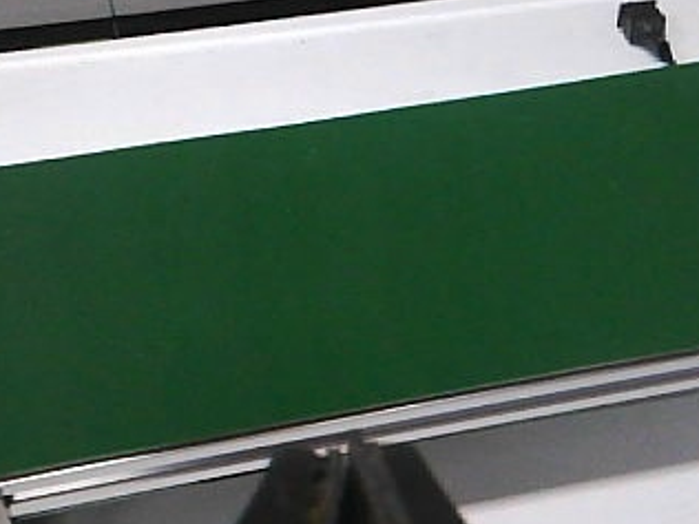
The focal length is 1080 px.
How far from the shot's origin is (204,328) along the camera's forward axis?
378 mm

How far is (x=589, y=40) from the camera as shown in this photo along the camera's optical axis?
1.991 feet

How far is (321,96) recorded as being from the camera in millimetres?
576

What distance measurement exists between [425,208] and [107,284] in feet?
0.404

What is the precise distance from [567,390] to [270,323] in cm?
10.4

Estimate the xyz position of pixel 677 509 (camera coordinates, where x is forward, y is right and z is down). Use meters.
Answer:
(0.405, 0.122, 0.092)

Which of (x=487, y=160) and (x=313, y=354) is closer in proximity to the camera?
(x=313, y=354)

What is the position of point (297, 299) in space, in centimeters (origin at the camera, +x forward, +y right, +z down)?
(38.6, -1.9, 1.3)

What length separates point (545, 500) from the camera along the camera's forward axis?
409 millimetres

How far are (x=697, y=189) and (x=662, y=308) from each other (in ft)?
0.214

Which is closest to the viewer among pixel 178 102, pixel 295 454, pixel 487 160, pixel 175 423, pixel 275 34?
pixel 295 454

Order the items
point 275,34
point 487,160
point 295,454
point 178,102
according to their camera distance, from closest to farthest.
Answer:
1. point 295,454
2. point 487,160
3. point 178,102
4. point 275,34

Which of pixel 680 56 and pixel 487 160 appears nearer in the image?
pixel 487 160

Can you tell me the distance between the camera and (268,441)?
0.350 metres

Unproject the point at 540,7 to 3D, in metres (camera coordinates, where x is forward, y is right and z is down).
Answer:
(0.630, 0.111, -0.147)

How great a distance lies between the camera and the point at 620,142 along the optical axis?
0.441 metres

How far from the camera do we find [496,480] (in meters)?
0.415

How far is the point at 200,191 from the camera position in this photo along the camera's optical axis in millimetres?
425

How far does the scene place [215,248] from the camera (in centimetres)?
40.4

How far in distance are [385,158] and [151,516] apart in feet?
0.546

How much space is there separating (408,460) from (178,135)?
0.462 meters

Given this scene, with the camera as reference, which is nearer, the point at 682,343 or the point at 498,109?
the point at 682,343

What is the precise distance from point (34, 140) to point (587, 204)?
0.946 ft
